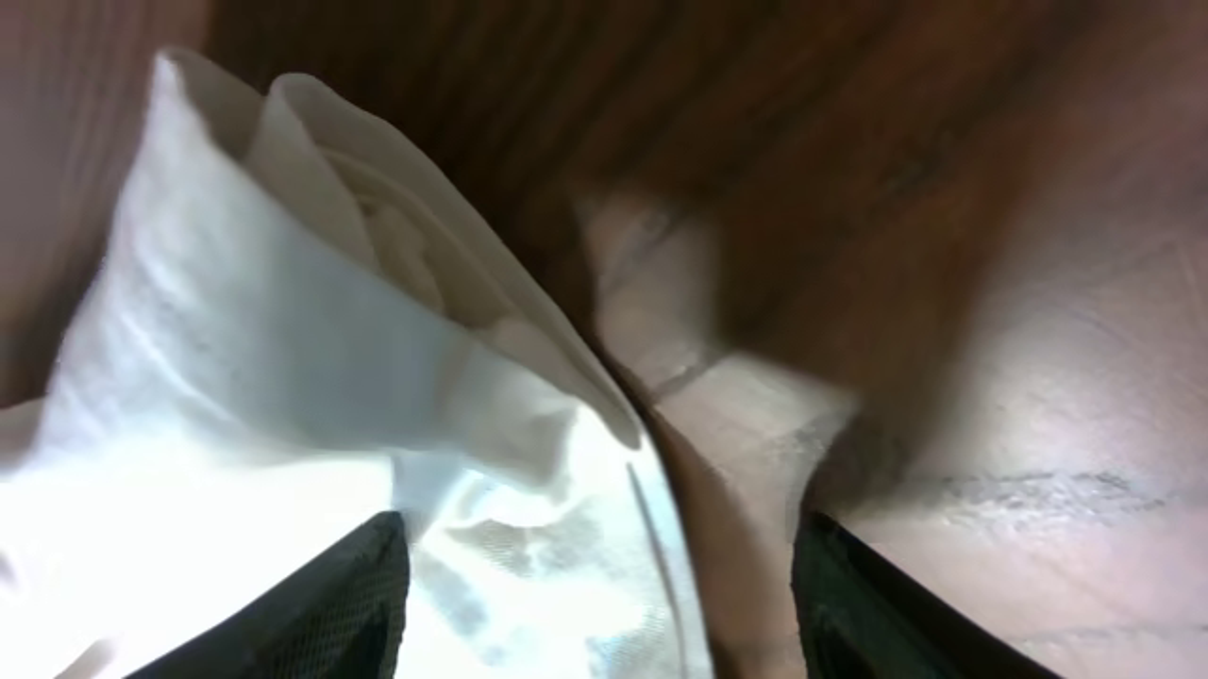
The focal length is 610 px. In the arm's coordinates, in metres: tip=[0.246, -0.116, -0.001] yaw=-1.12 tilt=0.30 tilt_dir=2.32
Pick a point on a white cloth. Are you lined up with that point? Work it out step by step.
White cloth: at (329, 368)
Spot straight below the gripper: (607, 533)
Error right in the image ~ -0.035 m
Error up in the image ~ 0.034 m
Image right, in the arm's axes = (cos(yaw), sin(yaw)) = (cos(-1.12), sin(-1.12)) = (0.436, -0.900)
Image up, in the arm's axes = (-sin(yaw), cos(yaw)) = (0.900, 0.436)
Move = error right * image right + error up * image up = -0.035 * (0.436, -0.900) + 0.034 * (0.900, 0.436) = (0.015, 0.046) m
Target = tip + move = (0.246, -0.116) + (0.015, 0.046) = (0.261, -0.070) m
Distance to move = sqrt(0.015**2 + 0.046**2) = 0.048 m
Lined up (within 0.02 m)? 0.048 >= 0.02, so no
